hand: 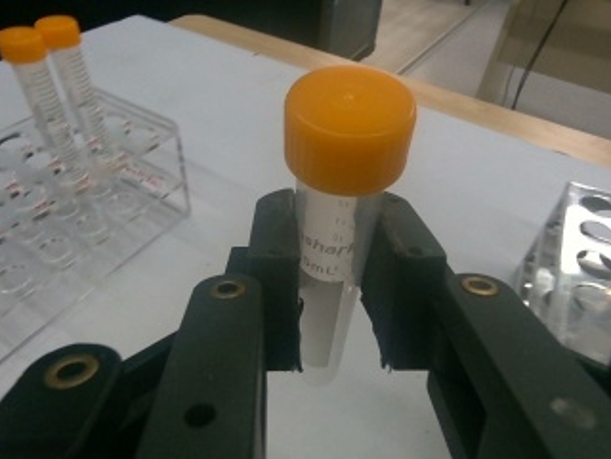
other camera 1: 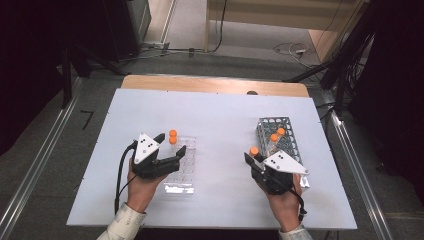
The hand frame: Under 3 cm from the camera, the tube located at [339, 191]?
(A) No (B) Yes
A
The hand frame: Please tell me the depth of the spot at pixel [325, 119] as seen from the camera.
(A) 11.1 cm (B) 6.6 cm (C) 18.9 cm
B
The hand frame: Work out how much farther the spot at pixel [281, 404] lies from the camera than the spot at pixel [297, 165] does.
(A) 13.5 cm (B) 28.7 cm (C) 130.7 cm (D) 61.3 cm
A
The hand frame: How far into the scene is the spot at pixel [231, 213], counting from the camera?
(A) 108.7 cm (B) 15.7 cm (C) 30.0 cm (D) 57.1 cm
C
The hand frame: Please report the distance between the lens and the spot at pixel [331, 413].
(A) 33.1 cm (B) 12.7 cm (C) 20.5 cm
C
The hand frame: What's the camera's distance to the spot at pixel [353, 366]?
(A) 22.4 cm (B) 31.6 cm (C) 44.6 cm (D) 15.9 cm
A
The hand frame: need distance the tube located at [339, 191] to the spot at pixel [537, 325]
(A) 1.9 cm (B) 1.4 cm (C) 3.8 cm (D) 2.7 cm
C
